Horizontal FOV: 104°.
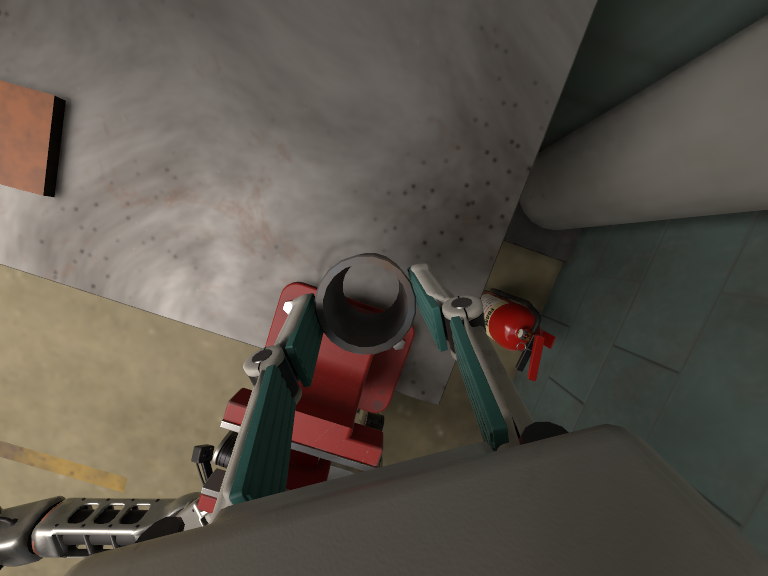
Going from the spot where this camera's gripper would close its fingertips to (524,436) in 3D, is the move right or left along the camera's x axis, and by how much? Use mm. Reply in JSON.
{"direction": "right", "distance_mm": 35}

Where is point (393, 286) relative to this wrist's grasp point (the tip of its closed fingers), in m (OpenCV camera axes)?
(0.022, -0.014, 0.197)

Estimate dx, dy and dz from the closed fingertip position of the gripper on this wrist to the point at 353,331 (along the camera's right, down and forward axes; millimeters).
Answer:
(-11, 17, 32)

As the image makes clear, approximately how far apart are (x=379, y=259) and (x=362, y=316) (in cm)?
9.3

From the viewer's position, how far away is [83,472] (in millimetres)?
1362

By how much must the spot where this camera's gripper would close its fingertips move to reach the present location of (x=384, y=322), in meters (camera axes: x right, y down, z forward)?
(0.011, 0.014, 0.054)

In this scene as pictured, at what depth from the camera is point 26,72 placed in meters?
0.333

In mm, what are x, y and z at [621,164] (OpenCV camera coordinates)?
(539, -280, 677)

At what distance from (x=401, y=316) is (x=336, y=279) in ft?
0.167

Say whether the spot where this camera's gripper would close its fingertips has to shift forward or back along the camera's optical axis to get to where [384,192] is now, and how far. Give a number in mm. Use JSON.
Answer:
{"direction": "forward", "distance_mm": 182}

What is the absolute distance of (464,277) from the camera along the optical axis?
368mm

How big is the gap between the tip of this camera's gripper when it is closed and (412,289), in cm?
2.9

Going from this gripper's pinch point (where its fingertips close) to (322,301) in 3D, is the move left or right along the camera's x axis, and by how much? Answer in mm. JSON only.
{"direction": "left", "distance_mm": 26}

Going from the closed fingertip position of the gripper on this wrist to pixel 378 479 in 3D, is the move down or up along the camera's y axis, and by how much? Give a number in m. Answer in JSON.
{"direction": "down", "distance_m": 0.022}

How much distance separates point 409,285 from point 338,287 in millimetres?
81

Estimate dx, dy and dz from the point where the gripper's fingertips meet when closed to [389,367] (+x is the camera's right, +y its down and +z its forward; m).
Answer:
(0.017, 0.086, 0.197)

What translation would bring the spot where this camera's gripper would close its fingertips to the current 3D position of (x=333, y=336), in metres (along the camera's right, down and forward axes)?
(-0.020, 0.016, 0.004)

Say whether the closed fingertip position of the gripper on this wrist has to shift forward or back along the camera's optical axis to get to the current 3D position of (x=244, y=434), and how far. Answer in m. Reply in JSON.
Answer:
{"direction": "back", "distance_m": 0.082}

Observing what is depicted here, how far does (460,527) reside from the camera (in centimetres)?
4.0

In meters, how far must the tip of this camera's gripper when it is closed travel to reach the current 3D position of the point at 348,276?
0.200
